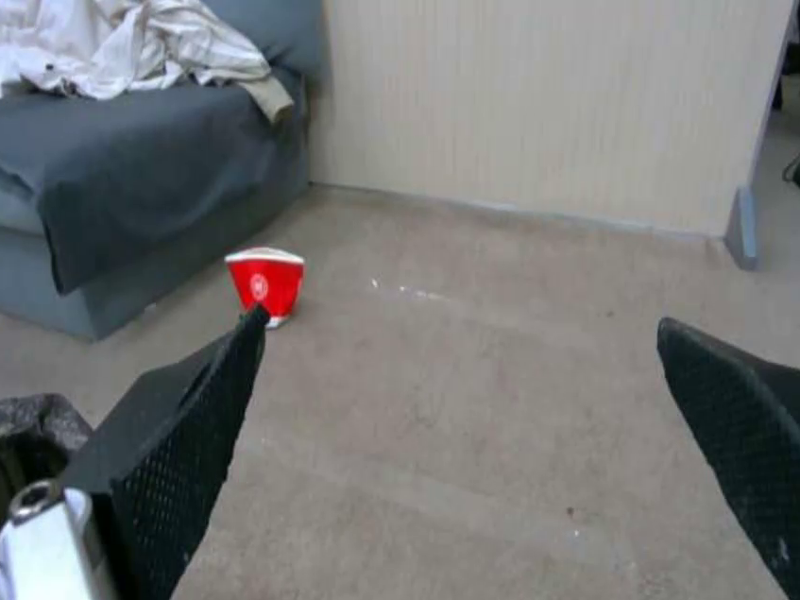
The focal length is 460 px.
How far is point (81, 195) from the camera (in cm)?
74.5
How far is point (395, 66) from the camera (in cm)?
123.2
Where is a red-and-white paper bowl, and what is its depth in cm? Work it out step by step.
Location: (268, 275)
Endpoints: (239, 296), (303, 271)
Size in the image = √((303 − 239)² + (296 − 271)²) = 69 px
Physical size ≈ 13.0 cm
Depth = focal length × physical size / size in the image = 460 × 13.0 / 69 = 86.7 cm
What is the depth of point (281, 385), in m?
0.78
